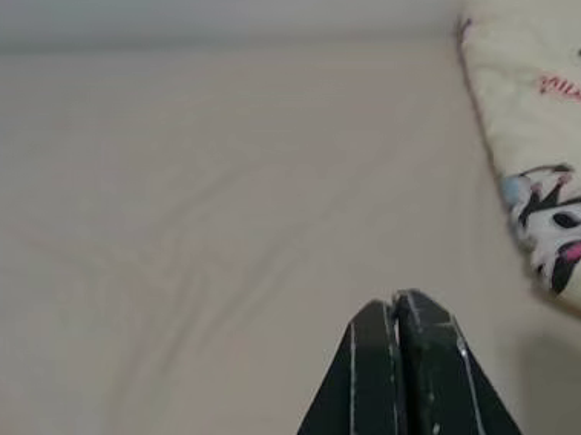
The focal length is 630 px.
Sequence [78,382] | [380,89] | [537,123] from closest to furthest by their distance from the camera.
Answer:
[78,382] < [537,123] < [380,89]

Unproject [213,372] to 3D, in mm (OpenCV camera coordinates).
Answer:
(-59, 121, 498)

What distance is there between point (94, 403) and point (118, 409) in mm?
20

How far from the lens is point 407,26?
887 millimetres

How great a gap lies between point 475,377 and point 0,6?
0.994m

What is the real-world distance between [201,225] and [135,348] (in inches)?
5.88

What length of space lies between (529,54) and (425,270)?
34.0 centimetres

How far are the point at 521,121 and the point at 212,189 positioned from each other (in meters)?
0.333

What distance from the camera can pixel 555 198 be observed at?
533 millimetres

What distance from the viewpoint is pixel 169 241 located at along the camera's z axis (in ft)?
2.020

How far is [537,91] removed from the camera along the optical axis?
0.670 m

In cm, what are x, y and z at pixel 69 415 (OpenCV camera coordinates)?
(-16.2, 14.7, 48.1)

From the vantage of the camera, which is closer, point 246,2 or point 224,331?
point 224,331

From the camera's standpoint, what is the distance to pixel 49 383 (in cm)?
50.5

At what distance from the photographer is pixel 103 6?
2.966 feet

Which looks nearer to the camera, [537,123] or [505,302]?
[505,302]

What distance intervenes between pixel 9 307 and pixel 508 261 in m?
0.440

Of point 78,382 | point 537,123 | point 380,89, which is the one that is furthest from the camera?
point 380,89

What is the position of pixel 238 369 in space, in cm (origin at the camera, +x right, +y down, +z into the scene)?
(-4.0, 11.9, 49.8)

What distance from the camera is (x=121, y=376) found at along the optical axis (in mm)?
504

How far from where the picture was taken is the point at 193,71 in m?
0.863

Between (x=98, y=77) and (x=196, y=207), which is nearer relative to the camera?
(x=196, y=207)

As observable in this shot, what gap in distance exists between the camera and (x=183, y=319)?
541 mm
